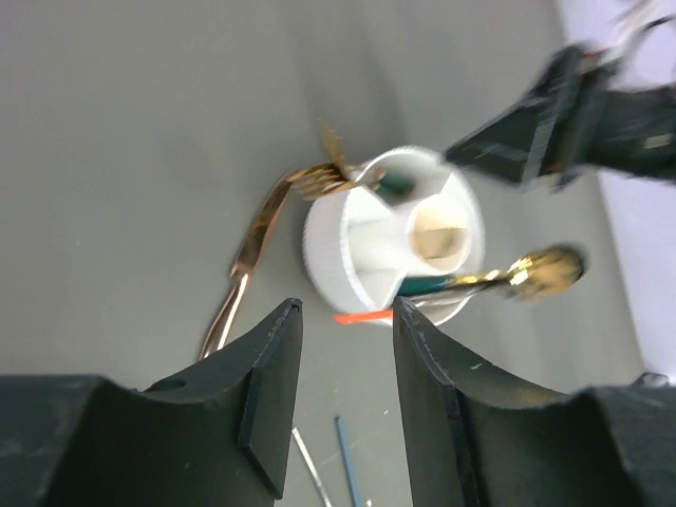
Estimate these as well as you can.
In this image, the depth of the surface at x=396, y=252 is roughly 314 mm.
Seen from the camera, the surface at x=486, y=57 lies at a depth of 538 mm.
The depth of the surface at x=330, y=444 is 395 mm.
